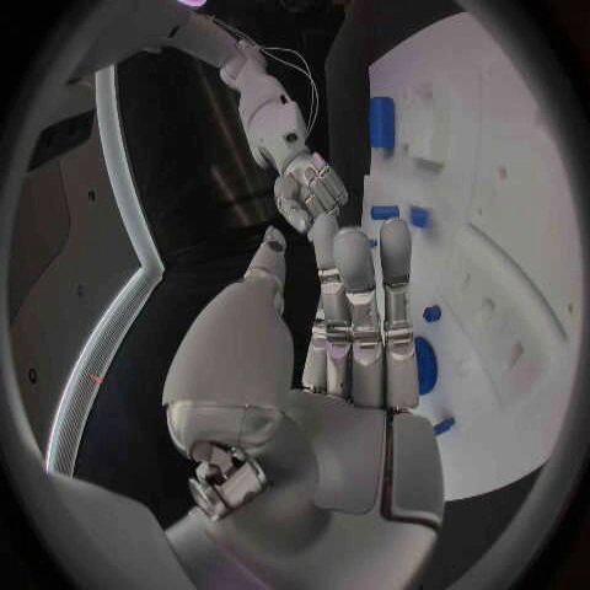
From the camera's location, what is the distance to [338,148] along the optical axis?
1.432ft

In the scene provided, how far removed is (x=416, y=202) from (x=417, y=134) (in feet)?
0.22

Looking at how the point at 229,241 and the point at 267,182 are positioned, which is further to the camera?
the point at 229,241

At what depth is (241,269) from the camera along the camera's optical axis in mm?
1255

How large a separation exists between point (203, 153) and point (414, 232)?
4.302ft

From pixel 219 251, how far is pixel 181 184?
573 millimetres

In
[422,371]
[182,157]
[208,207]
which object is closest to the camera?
[422,371]

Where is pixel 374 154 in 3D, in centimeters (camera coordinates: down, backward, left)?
(-20.2, -23.7, -13.6)

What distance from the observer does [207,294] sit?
1142 mm

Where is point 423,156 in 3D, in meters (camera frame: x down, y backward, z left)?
(-0.107, -0.110, -0.121)

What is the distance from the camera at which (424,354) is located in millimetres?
157

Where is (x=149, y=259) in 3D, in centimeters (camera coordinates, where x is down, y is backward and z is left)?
(-28.0, -124.5, 147.7)

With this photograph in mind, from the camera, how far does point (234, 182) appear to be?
1.05 metres

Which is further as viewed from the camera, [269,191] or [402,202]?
[269,191]

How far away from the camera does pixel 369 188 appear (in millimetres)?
264

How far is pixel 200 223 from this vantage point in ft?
4.01

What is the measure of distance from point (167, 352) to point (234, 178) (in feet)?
3.45

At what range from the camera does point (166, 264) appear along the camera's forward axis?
1467mm

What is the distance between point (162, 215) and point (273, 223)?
3.420ft

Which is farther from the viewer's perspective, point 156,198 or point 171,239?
point 171,239

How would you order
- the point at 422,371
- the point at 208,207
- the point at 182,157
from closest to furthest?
the point at 422,371, the point at 182,157, the point at 208,207

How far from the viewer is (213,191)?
107.2 centimetres

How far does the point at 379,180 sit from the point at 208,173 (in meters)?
1.23
